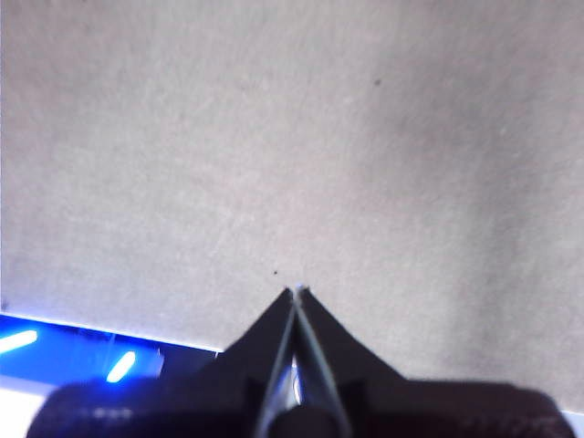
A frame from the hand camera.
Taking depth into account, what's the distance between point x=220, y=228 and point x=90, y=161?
113 mm
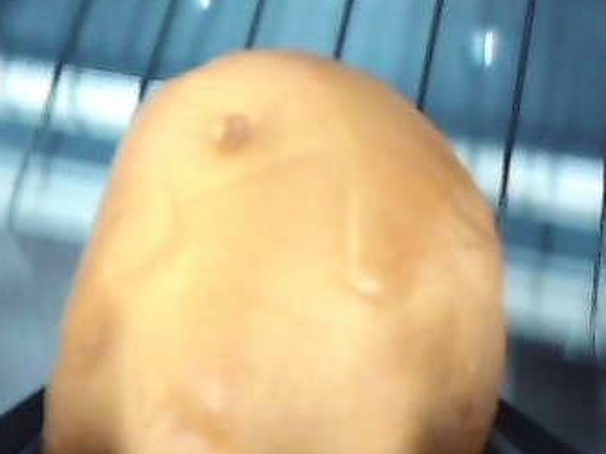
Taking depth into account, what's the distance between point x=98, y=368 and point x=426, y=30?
222 mm
